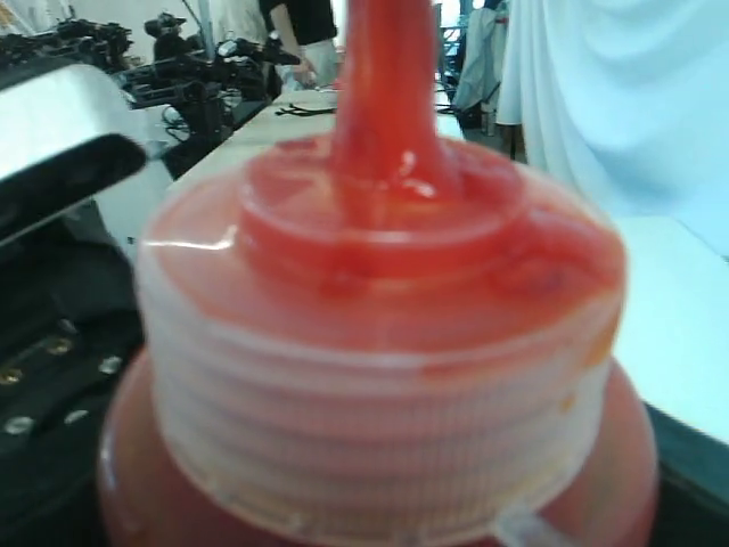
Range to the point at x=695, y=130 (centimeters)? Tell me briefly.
It's 77 centimetres away.
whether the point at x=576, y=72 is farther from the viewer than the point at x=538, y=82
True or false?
False.
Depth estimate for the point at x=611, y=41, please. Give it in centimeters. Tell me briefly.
The point at x=611, y=41 sits about 102 centimetres away.
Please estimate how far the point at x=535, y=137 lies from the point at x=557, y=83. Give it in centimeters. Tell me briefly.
Somewhere around 26 centimetres.
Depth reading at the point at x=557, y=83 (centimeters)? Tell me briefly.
Approximately 138 centimetres.
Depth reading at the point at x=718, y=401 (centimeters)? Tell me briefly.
It's about 51 centimetres away.
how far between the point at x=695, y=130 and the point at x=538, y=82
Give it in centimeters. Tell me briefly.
My estimate is 87 centimetres.
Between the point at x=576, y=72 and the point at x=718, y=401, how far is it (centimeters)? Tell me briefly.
About 89 centimetres.
